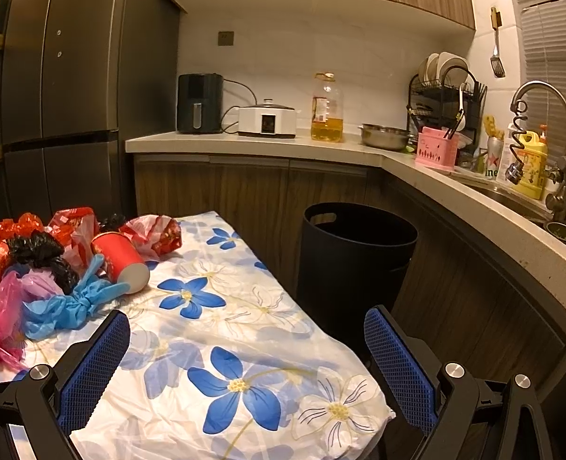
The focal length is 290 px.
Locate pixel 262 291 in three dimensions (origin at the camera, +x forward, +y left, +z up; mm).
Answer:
(423, 30, -92)

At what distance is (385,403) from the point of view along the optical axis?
0.247 meters

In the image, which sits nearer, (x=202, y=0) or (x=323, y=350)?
(x=323, y=350)

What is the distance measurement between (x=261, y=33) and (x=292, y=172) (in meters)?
0.903

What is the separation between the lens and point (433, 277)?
610 millimetres

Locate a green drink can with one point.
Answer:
(495,158)

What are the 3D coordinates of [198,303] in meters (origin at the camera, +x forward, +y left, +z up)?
(0.367, 0.113, -0.099)

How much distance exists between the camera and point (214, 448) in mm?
195

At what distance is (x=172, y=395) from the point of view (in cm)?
23.3

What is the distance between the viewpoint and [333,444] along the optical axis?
0.215 m

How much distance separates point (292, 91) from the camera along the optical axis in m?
1.405

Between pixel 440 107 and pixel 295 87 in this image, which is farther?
pixel 295 87

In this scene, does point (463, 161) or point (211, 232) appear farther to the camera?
point (463, 161)

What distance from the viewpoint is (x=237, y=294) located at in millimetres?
403

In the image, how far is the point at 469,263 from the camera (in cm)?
47.3

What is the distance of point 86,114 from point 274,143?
0.703m

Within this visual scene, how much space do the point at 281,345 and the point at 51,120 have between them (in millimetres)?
1164

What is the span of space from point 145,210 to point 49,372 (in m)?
1.148
